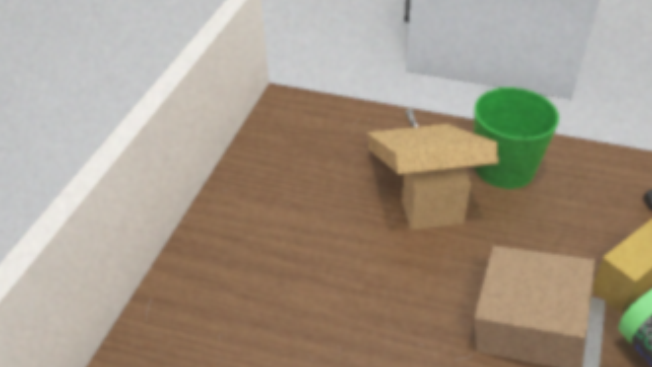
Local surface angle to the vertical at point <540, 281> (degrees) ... 80°
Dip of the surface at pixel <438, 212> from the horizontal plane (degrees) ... 90°
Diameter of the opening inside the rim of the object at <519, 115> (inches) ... 3.2 inches
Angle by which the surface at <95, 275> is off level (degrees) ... 90°
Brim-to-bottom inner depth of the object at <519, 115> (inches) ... 2.8 inches
